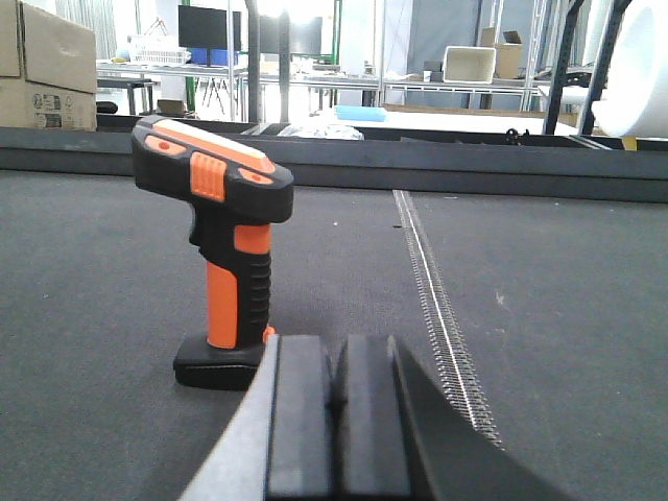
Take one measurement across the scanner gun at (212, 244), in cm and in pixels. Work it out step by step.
Real span: about 17.8 cm
Edge pixels: (212, 134), (212, 387)
Span in pixels = 387 - 134 = 253 px
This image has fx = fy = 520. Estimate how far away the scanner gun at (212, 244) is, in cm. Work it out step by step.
Distance from the camera = focal length * real span / span in pixels = 520 * 17.8 / 253 = 36.6 cm
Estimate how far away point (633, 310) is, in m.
0.52
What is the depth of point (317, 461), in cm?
8.0
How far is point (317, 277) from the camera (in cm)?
56.5
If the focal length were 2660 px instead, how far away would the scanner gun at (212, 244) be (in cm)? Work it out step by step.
Distance from the camera = focal length * real span / span in pixels = 2660 * 17.8 / 253 = 187.1 cm
